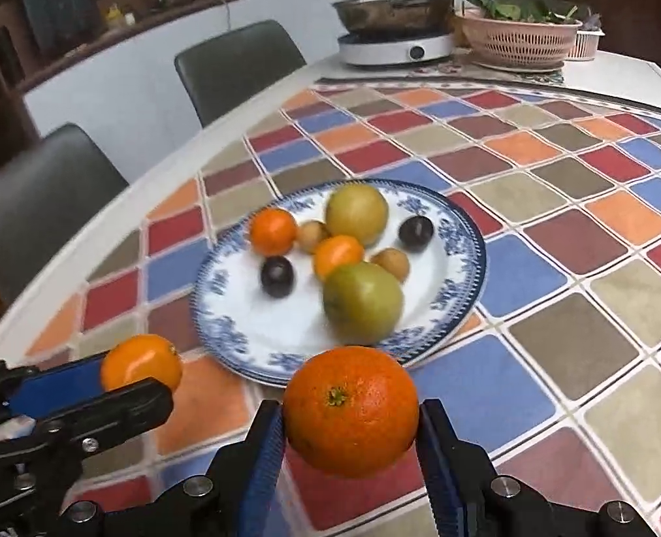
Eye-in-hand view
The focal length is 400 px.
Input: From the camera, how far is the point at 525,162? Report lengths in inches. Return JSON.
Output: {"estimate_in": 14.8}
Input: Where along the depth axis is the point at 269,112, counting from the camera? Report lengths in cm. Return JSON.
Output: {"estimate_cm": 64.7}
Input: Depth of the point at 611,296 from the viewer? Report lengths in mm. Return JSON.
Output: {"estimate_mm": 229}
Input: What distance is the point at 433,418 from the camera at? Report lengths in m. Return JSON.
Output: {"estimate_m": 0.102}
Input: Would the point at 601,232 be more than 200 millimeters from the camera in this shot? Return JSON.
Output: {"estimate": true}
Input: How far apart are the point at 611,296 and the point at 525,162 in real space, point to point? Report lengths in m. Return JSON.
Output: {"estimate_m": 0.197}
